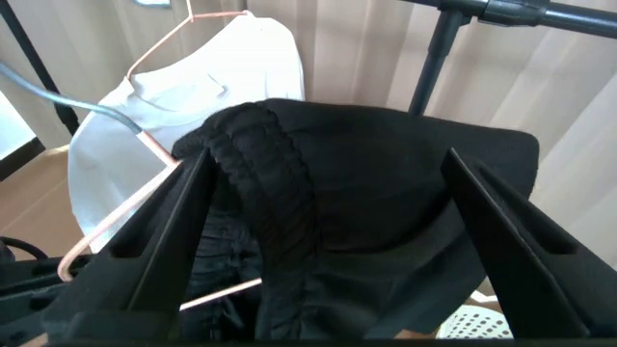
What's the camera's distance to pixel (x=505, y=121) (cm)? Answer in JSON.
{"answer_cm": 57}
